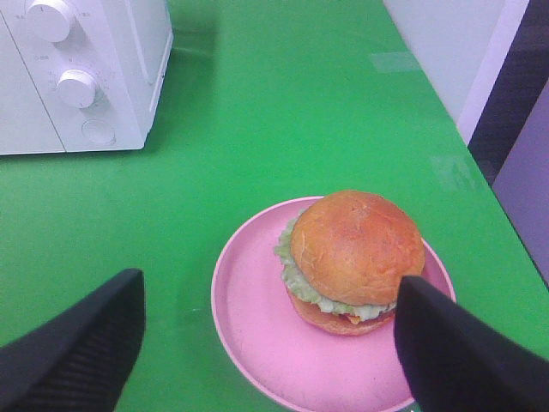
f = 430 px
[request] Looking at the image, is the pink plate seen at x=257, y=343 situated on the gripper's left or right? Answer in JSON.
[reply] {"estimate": "left"}
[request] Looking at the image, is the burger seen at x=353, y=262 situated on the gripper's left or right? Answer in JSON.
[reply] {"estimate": "right"}
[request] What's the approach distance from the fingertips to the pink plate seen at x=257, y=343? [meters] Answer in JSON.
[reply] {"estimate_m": 0.191}
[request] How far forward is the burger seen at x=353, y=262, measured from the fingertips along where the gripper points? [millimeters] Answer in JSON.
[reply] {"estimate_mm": 171}
